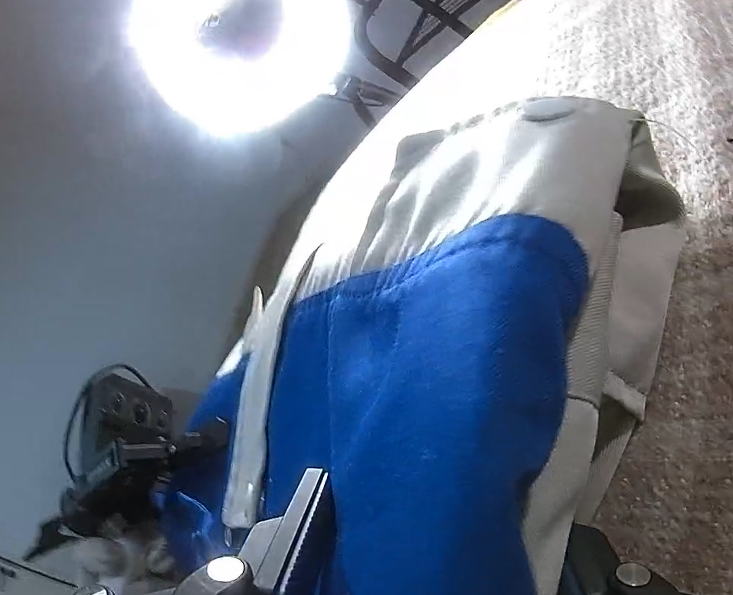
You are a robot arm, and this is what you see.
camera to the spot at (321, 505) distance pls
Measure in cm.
9.8 cm.
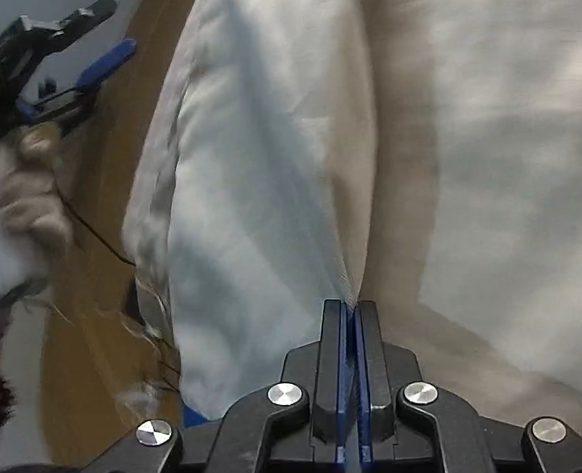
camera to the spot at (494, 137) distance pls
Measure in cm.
12.0 cm.
